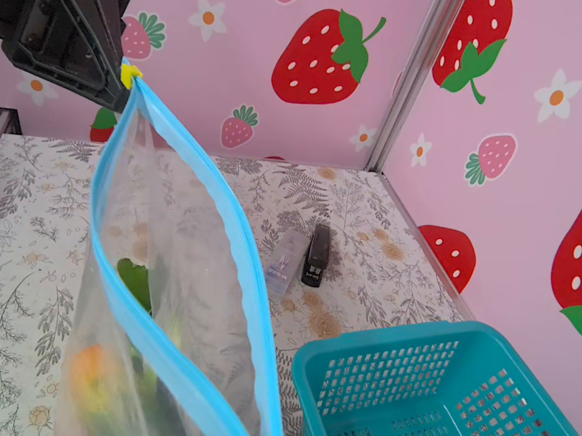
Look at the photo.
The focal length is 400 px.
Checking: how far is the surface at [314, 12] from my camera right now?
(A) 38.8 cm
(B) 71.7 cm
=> (B) 71.7 cm
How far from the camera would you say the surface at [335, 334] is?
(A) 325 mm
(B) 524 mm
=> (B) 524 mm
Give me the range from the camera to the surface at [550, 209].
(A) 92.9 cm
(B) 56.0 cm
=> (B) 56.0 cm
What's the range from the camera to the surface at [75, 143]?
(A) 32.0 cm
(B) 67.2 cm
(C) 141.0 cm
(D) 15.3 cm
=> (B) 67.2 cm
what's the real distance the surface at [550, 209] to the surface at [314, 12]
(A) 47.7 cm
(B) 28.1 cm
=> (A) 47.7 cm
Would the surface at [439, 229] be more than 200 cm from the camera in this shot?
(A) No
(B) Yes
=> (A) No
